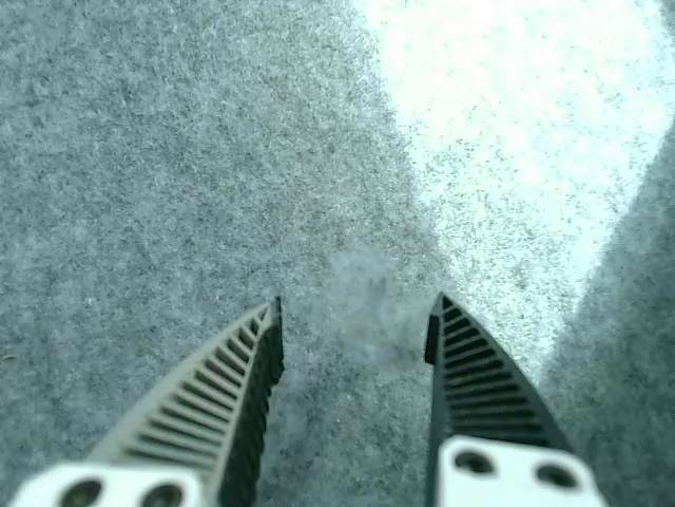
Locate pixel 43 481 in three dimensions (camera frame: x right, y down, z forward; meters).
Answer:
(-0.043, 0.033, 0.070)

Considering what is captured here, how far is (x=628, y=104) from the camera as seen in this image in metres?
0.175

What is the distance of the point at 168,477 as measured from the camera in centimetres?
7.1

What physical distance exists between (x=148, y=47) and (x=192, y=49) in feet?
0.047

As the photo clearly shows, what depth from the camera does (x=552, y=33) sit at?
0.565ft

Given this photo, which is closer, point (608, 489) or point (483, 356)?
point (483, 356)

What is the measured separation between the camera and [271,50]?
6.43 inches

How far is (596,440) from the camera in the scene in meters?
0.176

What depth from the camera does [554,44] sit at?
172 millimetres

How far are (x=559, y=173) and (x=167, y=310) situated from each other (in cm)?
14.7

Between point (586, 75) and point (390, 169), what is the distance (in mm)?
80

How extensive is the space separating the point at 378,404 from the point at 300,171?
0.282ft

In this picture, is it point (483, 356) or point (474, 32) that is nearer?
point (483, 356)

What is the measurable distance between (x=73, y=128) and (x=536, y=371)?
0.592 ft

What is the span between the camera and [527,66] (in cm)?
17.2

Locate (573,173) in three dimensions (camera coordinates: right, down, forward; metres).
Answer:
(0.086, -0.030, 0.174)

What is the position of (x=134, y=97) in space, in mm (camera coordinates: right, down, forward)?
(-68, -53, 160)

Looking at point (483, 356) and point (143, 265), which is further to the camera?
point (143, 265)

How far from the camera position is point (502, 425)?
0.086 m

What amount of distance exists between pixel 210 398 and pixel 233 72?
0.372ft

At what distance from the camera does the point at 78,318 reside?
0.523 feet
